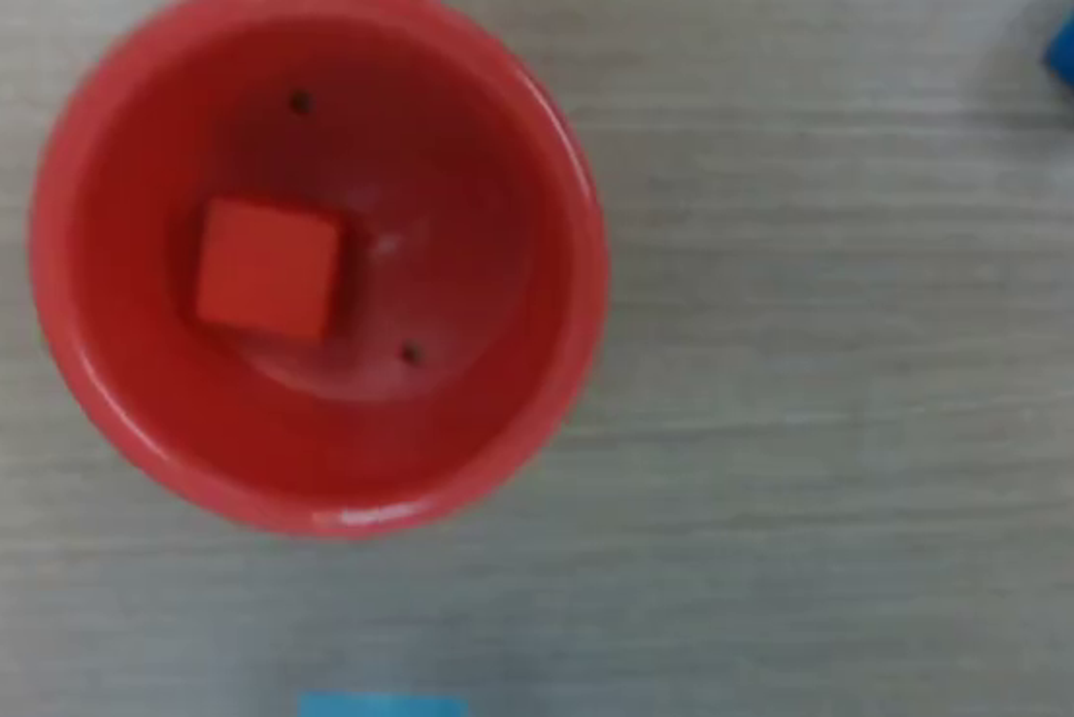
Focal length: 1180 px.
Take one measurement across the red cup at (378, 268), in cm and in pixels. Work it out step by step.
True size ≈ 9.5 cm
Endpoints: (32, 268), (606, 268)
Apparent size = 606 - 32 = 574 px
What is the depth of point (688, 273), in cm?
27.4
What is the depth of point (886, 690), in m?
0.311
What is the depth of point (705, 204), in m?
0.269
